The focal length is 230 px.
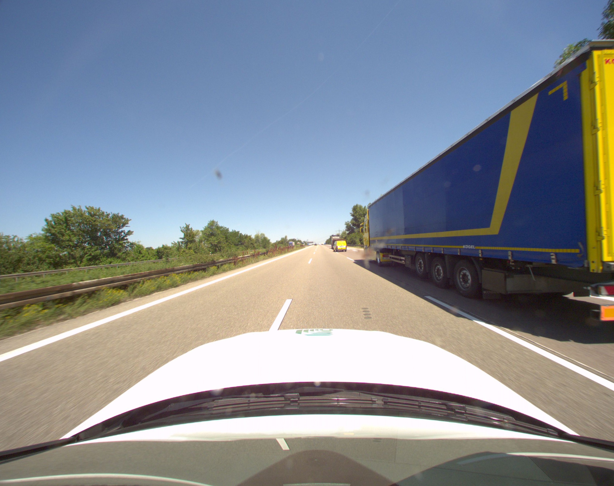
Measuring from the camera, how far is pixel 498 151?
4.67 meters

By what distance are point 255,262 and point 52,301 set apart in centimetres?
1574

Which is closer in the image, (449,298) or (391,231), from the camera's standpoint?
(449,298)

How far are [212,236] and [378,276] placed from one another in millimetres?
60182

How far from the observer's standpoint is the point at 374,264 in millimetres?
15092

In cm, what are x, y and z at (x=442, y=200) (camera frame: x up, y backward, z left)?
(120, -679, -387)

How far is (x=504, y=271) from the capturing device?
15.4 feet

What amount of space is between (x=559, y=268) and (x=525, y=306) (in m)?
0.92

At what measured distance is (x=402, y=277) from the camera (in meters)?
9.30

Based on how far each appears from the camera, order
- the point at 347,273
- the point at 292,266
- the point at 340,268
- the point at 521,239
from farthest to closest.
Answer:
1. the point at 292,266
2. the point at 340,268
3. the point at 347,273
4. the point at 521,239

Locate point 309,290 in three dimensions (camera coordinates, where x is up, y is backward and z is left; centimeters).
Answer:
(-155, -739, 4)

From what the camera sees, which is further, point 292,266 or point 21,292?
point 292,266

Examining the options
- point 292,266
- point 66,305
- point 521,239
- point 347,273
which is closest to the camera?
point 521,239

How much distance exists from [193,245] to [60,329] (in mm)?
56472

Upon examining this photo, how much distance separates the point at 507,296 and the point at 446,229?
245 centimetres

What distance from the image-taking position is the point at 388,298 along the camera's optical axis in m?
5.98

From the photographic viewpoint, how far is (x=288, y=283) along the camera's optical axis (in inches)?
351

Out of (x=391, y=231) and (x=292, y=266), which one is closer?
(x=391, y=231)

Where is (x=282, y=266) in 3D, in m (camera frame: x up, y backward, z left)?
(-1.70, -16.12, 2.03)

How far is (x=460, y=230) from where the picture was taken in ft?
19.4

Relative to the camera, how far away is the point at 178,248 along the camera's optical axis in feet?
180

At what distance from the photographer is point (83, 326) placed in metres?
4.60

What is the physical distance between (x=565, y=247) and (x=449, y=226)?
3.04 metres
